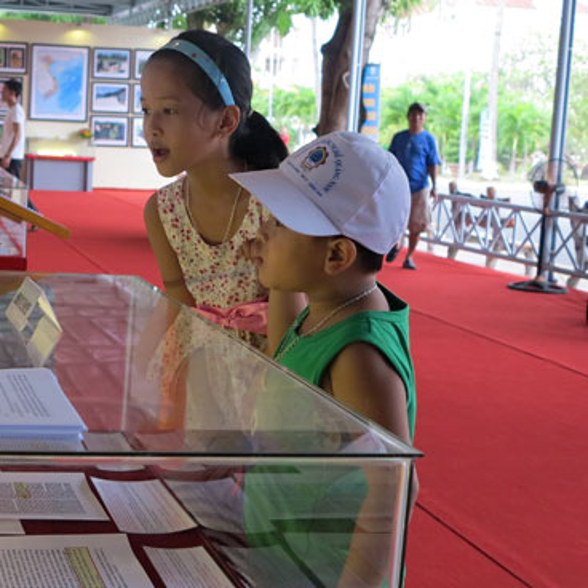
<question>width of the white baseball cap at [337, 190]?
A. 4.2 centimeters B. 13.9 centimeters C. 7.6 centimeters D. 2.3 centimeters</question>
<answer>B</answer>
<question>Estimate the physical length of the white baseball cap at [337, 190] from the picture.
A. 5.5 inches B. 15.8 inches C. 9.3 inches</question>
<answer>C</answer>
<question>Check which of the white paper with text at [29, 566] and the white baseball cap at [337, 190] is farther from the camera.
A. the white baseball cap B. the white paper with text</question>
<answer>A</answer>
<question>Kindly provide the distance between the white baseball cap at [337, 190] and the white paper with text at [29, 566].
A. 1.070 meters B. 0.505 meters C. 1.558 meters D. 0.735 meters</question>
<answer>D</answer>
